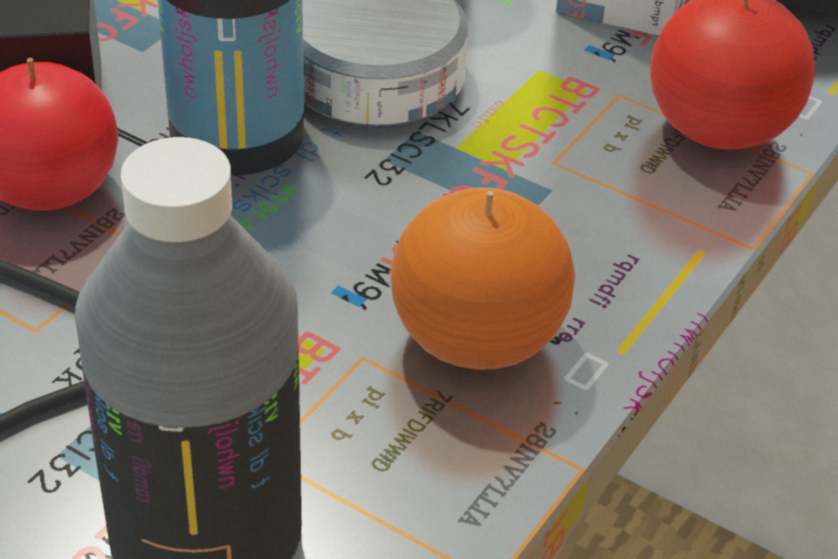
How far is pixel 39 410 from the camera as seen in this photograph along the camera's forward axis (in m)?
0.608

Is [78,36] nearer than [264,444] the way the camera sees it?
No

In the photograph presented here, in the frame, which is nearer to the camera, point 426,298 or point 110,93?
point 426,298

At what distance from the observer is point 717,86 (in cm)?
70.1

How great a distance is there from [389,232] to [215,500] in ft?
0.725

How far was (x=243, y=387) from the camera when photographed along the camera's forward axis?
471 mm

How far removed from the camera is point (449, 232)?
60.1cm

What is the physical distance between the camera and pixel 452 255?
59.6 centimetres

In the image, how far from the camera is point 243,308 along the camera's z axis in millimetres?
465

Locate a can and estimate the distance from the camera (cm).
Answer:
[382, 58], 72.7 cm

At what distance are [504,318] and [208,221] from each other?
0.176 m

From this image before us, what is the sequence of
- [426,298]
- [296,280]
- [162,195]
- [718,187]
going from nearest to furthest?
[162,195] < [426,298] < [296,280] < [718,187]

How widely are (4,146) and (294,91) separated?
127mm

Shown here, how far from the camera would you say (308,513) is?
58.2 cm

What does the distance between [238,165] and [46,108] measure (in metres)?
0.093

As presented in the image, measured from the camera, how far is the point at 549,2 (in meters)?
0.829

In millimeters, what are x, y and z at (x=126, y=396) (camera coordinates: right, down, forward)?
(-85, 34, 470)

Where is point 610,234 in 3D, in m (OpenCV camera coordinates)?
(0.082, -0.019, 0.699)
